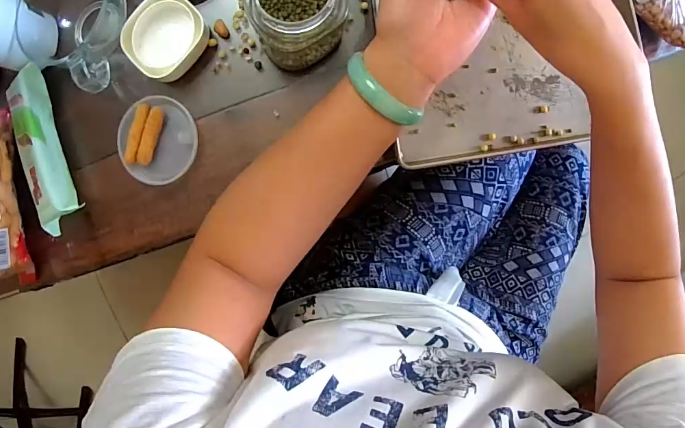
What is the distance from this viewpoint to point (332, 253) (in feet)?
1.746

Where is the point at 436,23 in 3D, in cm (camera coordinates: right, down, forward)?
(6.2, -12.8, 25.7)

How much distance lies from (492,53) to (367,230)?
25.8 centimetres

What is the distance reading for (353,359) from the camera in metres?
0.275

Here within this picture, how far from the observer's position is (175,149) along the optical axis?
34.4cm

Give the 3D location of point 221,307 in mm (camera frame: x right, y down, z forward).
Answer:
(-89, 70, 294)

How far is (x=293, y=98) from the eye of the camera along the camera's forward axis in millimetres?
359

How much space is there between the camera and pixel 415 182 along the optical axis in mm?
510

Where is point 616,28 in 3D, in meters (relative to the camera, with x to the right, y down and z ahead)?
(0.162, -0.107, 0.192)

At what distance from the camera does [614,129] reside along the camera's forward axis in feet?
0.756

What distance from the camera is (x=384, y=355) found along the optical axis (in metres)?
0.292

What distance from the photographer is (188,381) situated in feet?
0.695

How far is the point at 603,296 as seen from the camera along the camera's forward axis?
327 mm

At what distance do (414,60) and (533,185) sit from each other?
341mm
